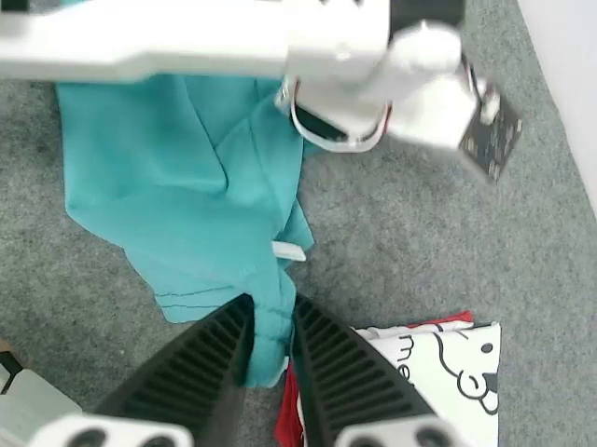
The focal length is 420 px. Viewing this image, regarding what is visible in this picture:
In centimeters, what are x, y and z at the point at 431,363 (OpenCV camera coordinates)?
(9.2, 10.5, 31.6)

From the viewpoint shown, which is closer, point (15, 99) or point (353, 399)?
point (353, 399)

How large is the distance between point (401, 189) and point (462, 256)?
0.313ft

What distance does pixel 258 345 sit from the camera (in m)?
0.12

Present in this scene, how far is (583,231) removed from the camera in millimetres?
475

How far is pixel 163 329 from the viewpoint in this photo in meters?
0.28

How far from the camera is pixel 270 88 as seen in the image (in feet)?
0.96

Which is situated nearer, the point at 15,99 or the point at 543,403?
the point at 15,99

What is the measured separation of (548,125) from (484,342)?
247 millimetres

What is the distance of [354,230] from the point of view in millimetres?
336

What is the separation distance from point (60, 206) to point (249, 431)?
0.20 m

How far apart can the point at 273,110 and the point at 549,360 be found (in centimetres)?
40.8

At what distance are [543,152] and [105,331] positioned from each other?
1.414 ft

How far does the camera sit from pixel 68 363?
252 millimetres

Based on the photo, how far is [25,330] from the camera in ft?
0.80

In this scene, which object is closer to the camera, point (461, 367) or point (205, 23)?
point (205, 23)

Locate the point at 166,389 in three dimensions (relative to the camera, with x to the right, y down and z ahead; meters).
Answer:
(-0.029, 0.034, 0.086)

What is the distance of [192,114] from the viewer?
9.90 inches

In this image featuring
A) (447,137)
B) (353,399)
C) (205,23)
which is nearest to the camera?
(353,399)

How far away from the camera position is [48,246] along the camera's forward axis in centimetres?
24.5

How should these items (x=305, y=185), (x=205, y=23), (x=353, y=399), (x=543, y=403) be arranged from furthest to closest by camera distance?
(x=543, y=403) > (x=305, y=185) > (x=205, y=23) > (x=353, y=399)

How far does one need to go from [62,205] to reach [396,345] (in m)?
0.24

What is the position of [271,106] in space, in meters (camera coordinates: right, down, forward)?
(-0.024, -0.079, 0.282)
